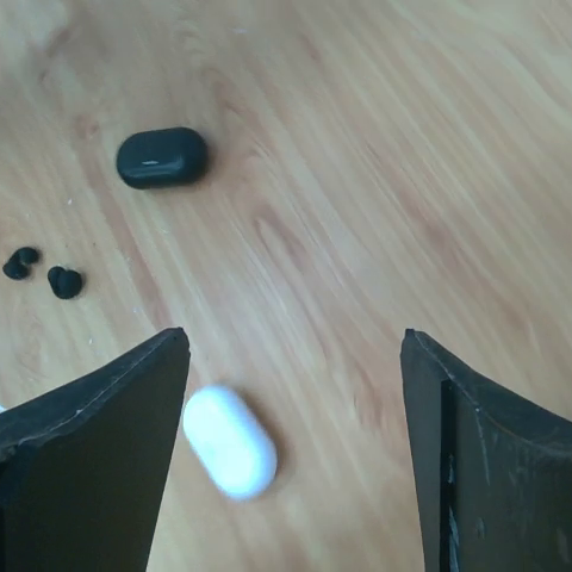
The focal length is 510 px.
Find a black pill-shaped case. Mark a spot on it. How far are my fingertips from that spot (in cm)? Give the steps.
Where the fingertips would meet: pixel (287, 345), depth ≈ 14.9 cm
Black pill-shaped case: pixel (163, 154), depth ≈ 33.2 cm
Ahead = object depth − fingertip depth = 33.2 − 14.9 = 18.3 cm
Right of the fingertips ≈ -8.8 cm
Down from the fingertips ≈ -10.2 cm
Straight-line distance = √(ahead² + right² + down²) = √(18.3² + (-8.8)² + (-10.2)²) = 22.7 cm
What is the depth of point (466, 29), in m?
0.309
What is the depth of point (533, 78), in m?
0.292
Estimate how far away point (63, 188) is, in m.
0.383
